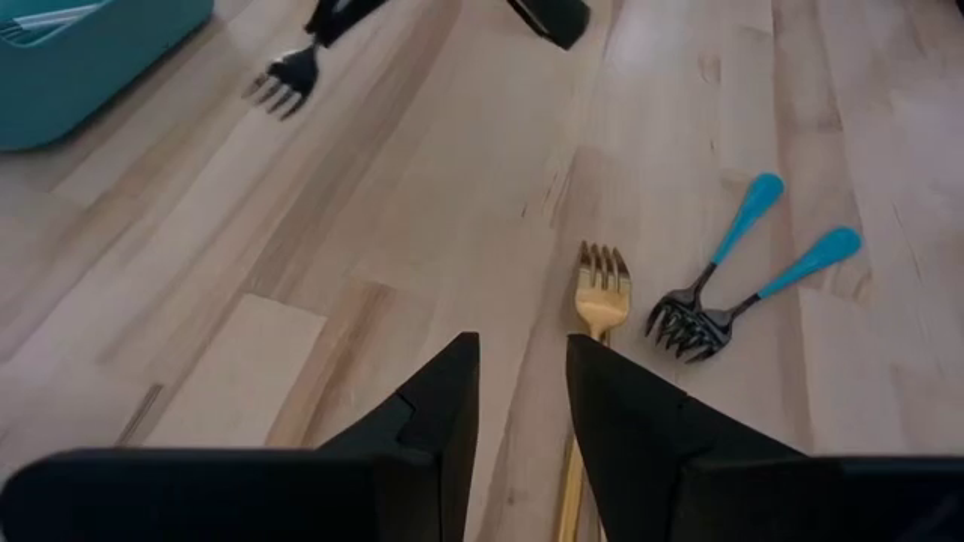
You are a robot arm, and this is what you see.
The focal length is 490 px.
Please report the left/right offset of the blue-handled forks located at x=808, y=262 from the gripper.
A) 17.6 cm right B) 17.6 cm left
A)
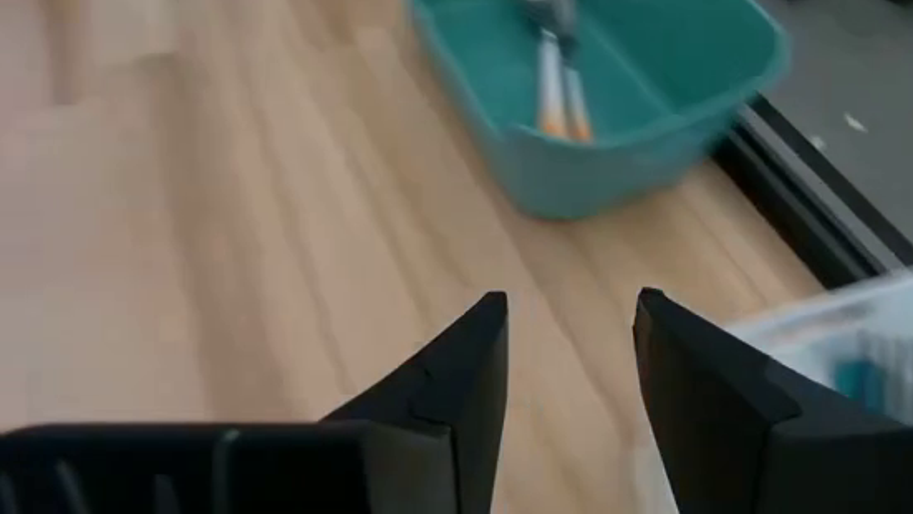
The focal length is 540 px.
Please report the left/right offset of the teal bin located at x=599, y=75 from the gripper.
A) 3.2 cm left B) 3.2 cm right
B)
